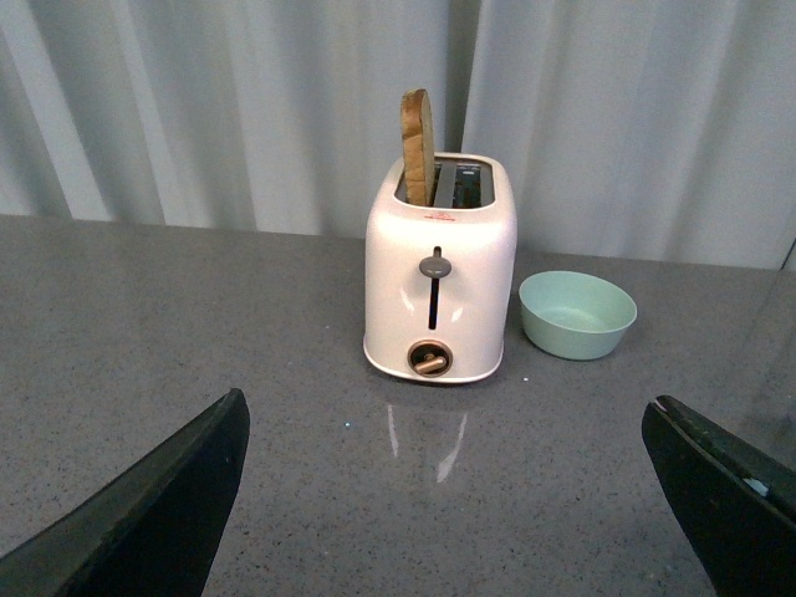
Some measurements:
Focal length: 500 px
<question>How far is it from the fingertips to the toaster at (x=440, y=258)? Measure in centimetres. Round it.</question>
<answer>It measures 28 cm.</answer>
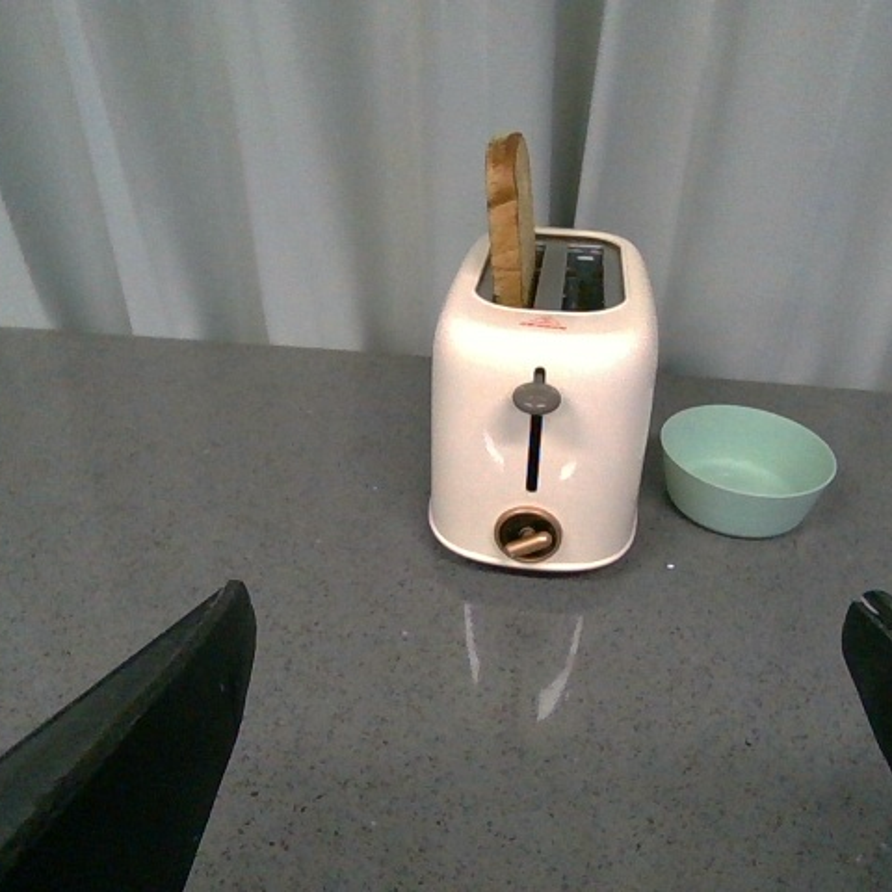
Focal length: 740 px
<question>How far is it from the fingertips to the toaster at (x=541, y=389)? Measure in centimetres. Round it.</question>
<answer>It measures 27 cm.</answer>
